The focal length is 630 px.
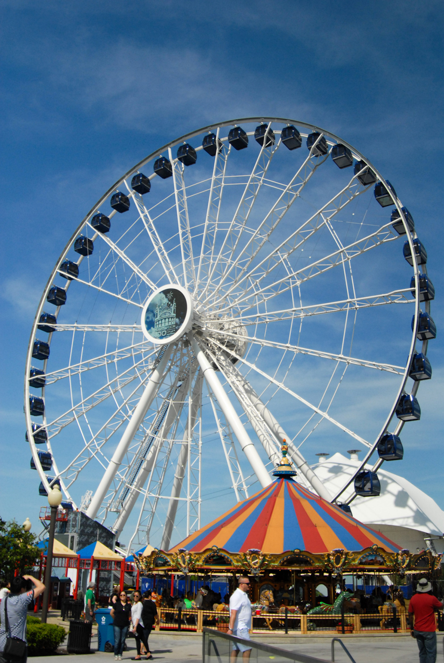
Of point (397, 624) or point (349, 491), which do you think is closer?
point (397, 624)

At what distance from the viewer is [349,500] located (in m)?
24.9

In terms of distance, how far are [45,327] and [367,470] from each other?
1643 centimetres

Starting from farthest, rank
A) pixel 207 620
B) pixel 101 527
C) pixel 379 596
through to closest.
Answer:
pixel 101 527, pixel 379 596, pixel 207 620

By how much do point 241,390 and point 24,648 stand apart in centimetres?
1926

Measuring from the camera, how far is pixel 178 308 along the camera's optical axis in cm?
2600

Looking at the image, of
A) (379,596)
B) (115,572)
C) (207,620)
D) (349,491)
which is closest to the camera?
(207,620)

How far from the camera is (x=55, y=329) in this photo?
3033 cm

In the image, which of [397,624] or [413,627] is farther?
[397,624]

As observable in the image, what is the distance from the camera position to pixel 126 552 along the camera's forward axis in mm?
26000

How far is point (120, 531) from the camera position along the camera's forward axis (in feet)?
91.4

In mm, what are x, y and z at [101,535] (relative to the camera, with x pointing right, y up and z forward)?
(-5115, -8686, 26766)

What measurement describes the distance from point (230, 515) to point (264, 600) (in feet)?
11.5

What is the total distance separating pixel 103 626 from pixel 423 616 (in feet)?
25.8

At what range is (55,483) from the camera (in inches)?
1105

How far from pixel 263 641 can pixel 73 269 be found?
2049cm

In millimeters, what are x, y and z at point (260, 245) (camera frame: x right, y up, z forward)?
(1631, 3621, 26500)

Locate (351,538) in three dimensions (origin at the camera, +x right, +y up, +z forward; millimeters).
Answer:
(3806, -6092, 18438)

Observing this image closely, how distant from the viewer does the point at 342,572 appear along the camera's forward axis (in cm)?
1758

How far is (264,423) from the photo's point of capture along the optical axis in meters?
24.6

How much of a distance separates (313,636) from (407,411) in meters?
9.73

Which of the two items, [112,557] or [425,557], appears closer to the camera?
[425,557]

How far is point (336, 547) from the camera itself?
701 inches
